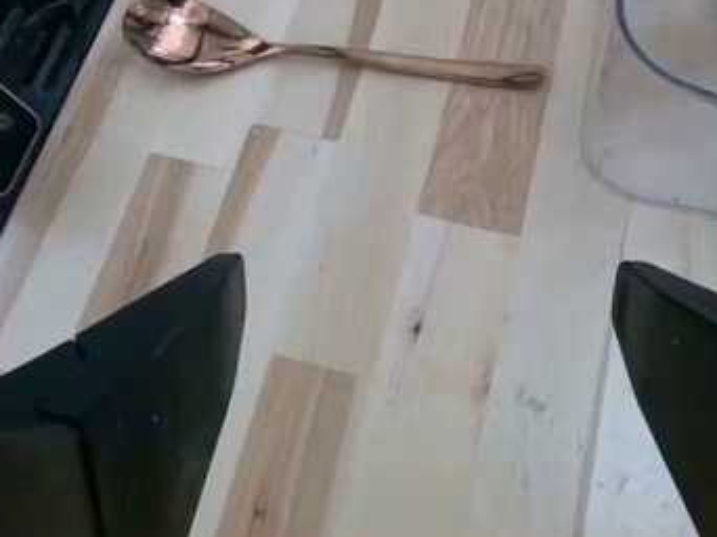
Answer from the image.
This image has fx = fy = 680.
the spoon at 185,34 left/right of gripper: Left
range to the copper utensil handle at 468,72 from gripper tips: 234 mm
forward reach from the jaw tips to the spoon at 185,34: 237 mm
